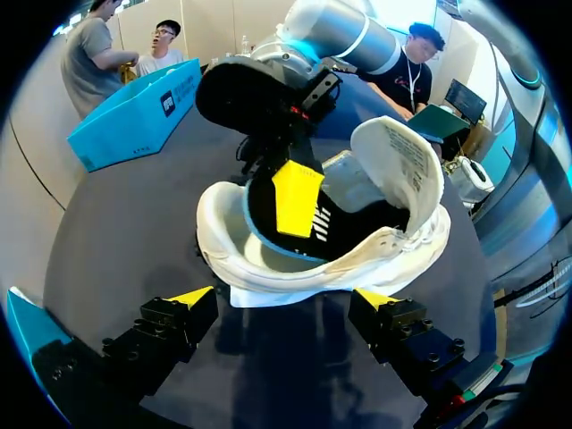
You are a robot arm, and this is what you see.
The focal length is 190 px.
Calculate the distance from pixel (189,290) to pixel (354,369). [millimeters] I get 200 millimeters.
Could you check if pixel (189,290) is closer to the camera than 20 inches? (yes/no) Yes.
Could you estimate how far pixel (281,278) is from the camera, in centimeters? It's roughly 11.3 centimeters from the lens.
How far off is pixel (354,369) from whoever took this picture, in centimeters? The camera is 14.0 centimeters from pixel (354,369).
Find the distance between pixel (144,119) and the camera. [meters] The depth is 0.248 meters.
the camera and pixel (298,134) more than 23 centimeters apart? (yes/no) No.
